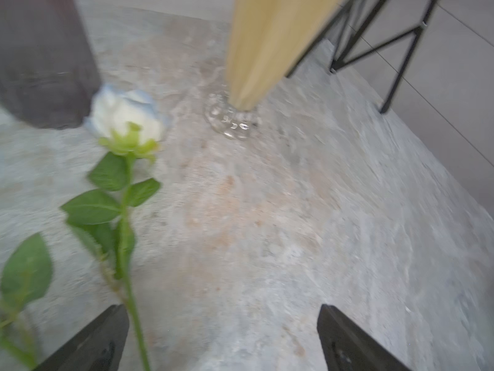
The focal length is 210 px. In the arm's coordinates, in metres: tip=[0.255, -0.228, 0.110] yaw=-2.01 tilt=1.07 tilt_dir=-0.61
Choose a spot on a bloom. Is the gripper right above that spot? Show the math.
Bloom: at (123, 120)
Going straight down, the gripper lands at: (189, 323)
Error right in the image ≈ -0.083 m
Error up in the image ≈ 0.149 m
Image right, in the arm's axes = (cos(yaw), sin(yaw)) = (cos(-2.01), sin(-2.01)) = (-0.425, -0.905)
Image up, in the arm's axes = (-sin(yaw), cos(yaw)) = (0.905, -0.425)
Move = error right * image right + error up * image up = -0.083 * (-0.425, -0.905) + 0.149 * (0.905, -0.425) = (0.170, 0.012) m
Goal = tip + move = (0.255, -0.228) + (0.170, 0.012) = (0.425, -0.216) m
Length of the move = sqrt(0.170^2 + 0.012^2) = 0.170 m
Lined up (within 0.02 m)? 0.170 >= 0.02, so no
